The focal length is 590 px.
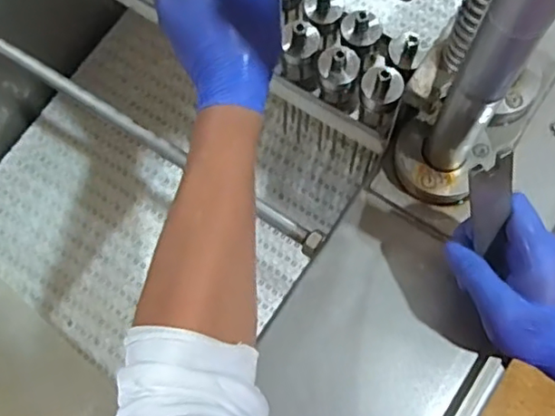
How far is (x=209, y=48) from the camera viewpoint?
442 millimetres

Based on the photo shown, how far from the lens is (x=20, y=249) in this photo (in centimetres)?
69.1

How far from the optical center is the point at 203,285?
0.39 metres

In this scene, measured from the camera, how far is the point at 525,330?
0.41 m

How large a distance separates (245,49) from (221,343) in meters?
0.21

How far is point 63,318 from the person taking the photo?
0.66 meters

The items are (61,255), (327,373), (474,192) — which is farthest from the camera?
(61,255)

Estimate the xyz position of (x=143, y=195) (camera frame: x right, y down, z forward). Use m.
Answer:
(-0.157, -0.012, 0.709)

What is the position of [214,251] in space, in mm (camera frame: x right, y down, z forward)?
(-43, 31, 404)

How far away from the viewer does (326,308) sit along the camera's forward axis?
0.49m

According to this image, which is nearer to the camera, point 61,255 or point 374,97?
point 374,97

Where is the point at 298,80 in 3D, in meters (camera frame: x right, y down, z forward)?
(0.021, -0.120, 0.586)

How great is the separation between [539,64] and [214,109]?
0.974 ft

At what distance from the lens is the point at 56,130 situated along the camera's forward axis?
0.74 meters

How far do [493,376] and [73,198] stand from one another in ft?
1.64

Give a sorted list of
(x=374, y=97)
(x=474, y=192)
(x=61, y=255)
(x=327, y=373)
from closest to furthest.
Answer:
(x=474, y=192)
(x=327, y=373)
(x=374, y=97)
(x=61, y=255)

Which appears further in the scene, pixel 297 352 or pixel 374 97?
pixel 374 97

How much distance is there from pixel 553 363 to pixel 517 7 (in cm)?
25.0

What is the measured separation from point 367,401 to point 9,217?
0.48 metres

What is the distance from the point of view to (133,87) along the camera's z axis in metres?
0.76

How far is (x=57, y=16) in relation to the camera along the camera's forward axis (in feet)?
2.24

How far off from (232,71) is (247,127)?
0.139ft

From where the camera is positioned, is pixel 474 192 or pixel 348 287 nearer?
pixel 474 192
